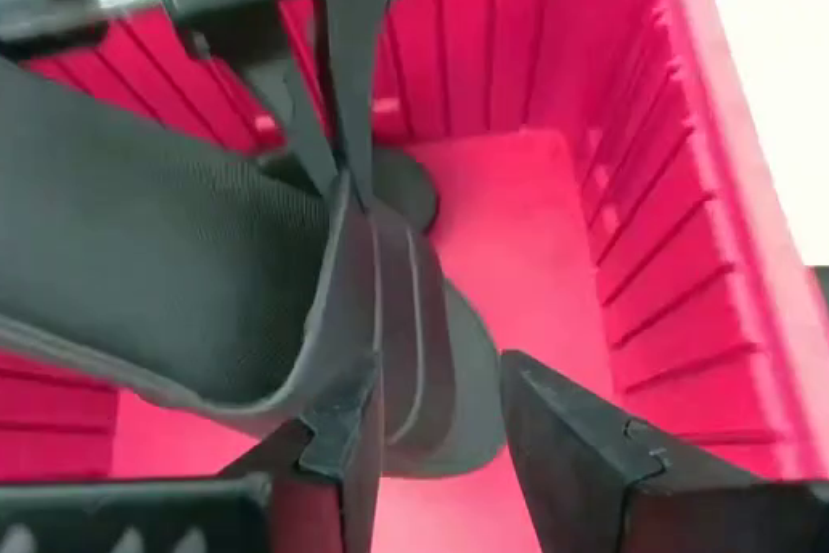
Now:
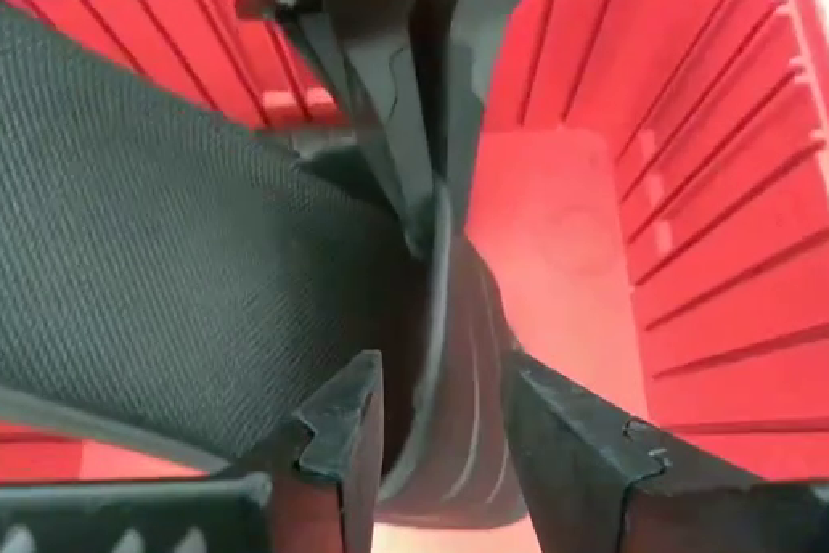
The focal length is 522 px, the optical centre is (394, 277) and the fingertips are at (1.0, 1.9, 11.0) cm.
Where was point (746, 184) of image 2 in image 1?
[654, 168]
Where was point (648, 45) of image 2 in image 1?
[579, 54]
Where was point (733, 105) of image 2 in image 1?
[642, 102]
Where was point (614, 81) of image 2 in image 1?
[558, 85]
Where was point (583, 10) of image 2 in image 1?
[520, 28]
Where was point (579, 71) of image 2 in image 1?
[529, 79]
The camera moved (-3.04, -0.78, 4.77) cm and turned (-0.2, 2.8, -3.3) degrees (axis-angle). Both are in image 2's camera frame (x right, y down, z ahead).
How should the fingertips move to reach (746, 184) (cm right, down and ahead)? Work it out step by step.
Match in image 1: (654, 168)
Lens distortion: small
Corrected for the turn = (654, 168) rotated by (0.2, -2.8, 3.3) degrees = (629, 183)
Parallax in x = 629 - 746 = -117 px
Pixels from centre = 629 - 394 = 235 px
Depth = (focal length * move right - pixels from centre * move ahead) / parallax = (522 * (-3.04) - 235 * 4.77) / (-117) = (-1586.88 - 1120.95) / (-117) = -2707.83 / (-117) = 23.1 cm
Right of the camera ~ 15.7 cm
Down from the camera ~ -4.2 cm
From the fingertips = (right, down, depth) - fingertips = (15.7, -4.2, 23.1) - (1.0, 1.9, 11.0) = (14.7, -6.1, 12.1) cm
Between the fingers? no
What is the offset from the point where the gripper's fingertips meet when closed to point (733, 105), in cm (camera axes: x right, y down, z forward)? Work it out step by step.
Match in image 1: (642, 102)
Lens distortion: small
Corrected for the turn = (642, 102) rotated by (0.2, -2.8, 3.3) degrees = (621, 117)
Parallax in x = 621 - 733 = -112 px
Pixels from centre = 621 - 394 = 227 px
Depth = (focal length * move right - pixels from centre * move ahead) / parallax = (522 * (-3.04) - 227 * 4.77) / (-112) = (-1586.88 - 1082.79) / (-112) = -2669.67 / (-112) = 23.8 cm
Right of the camera ~ 15.7 cm
Down from the camera ~ -8.0 cm
From the fingertips = (right, down, depth) - fingertips = (15.7, -8.0, 23.8) - (1.0, 1.9, 11.0) = (14.7, -9.9, 12.8) cm
Between the fingers? no
